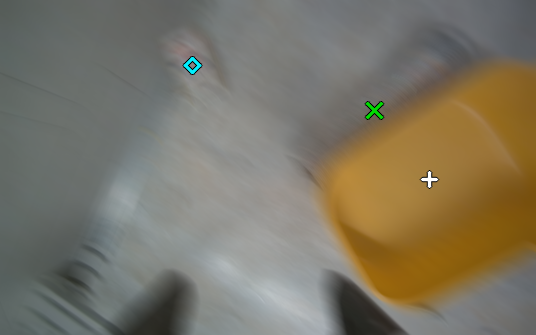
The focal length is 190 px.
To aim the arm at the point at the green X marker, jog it 0.139 meters right and 0.051 meters up.
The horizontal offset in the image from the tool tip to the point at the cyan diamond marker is 0.098 meters left.
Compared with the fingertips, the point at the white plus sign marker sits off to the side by 0.218 meters right.
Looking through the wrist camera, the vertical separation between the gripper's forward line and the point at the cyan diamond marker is 0.099 meters up.
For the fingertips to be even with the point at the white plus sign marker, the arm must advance 0.151 meters.
